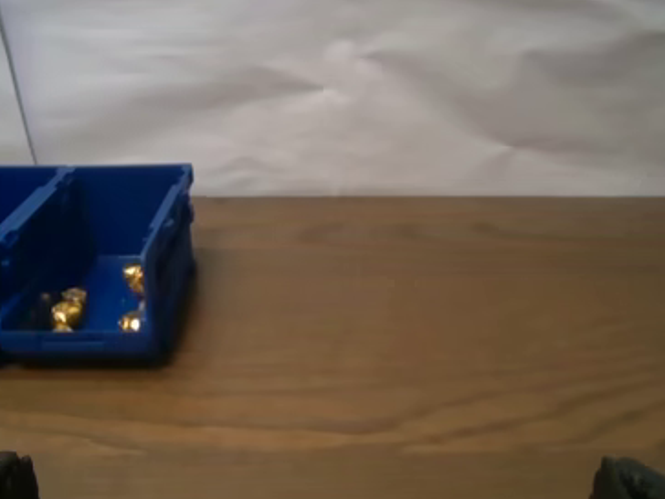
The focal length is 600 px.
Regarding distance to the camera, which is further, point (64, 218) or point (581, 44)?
point (581, 44)

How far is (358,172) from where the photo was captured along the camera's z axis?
0.59 meters

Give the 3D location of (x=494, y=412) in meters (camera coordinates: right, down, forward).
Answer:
(0.094, 0.095, 0.347)

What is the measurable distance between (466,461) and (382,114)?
34.6cm

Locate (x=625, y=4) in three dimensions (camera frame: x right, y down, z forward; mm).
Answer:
(253, -211, 529)

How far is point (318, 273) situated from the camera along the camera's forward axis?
1.584ft

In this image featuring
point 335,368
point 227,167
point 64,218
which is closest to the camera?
point 335,368

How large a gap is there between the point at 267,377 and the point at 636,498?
0.30m

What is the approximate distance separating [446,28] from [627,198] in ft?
0.87

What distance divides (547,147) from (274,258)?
29.0 centimetres

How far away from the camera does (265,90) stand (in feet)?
1.80

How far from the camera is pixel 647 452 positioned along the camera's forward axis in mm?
322

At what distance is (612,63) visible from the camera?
1.813 feet

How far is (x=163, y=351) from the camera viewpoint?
366mm

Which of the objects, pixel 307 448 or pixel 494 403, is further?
pixel 494 403

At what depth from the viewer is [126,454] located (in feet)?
1.02

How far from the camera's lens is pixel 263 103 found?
555 millimetres

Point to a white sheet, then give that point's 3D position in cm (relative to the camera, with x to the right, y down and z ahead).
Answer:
[433, 68], at (9.0, -16.1, 54.5)
